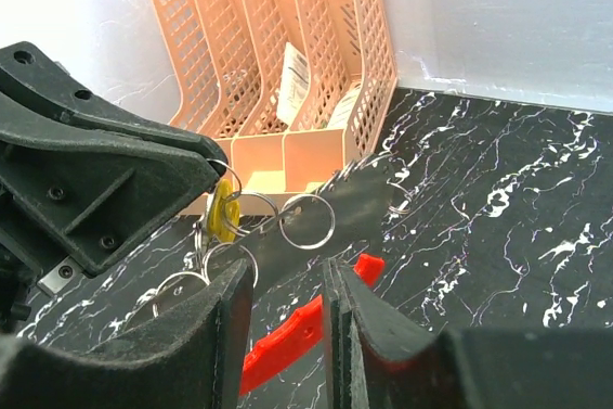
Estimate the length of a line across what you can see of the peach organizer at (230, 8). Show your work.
Actual size: about 34.9 cm
Edge pixels: (179, 87), (392, 51)
Size in the image = sqrt((392 - 179)^2 + (87 - 51)^2) = 216 px
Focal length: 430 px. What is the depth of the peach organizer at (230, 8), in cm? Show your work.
Distance = focal length * actual size / size in the image = 430 * 34.9 / 216 = 69.5 cm
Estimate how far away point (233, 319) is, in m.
0.105
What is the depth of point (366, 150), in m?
0.582
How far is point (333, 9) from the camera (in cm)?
65.8
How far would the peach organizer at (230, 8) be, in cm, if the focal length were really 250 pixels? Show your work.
Distance = focal length * actual size / size in the image = 250 * 34.9 / 216 = 40.4 cm
